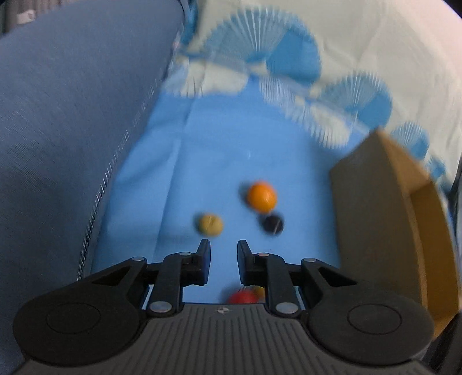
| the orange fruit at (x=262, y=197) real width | 1.6 inches |
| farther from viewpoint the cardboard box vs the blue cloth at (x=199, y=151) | the blue cloth |
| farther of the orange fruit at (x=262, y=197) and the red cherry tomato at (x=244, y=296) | the orange fruit |
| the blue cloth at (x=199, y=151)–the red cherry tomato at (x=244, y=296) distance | 7.8 inches |
